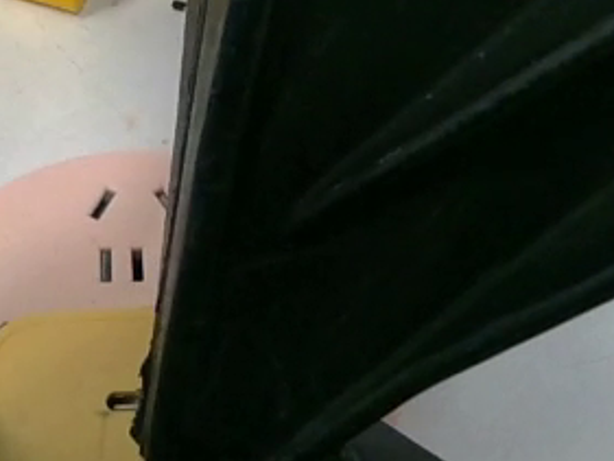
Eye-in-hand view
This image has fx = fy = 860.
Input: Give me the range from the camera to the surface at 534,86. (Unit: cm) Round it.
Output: 8
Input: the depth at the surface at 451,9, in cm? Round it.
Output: 8
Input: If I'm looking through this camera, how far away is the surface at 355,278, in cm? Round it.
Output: 9
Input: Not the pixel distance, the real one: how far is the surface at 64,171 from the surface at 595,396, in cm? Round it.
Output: 13
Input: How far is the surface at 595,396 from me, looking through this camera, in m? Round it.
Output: 0.21
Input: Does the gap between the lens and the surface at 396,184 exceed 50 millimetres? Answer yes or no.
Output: Yes.
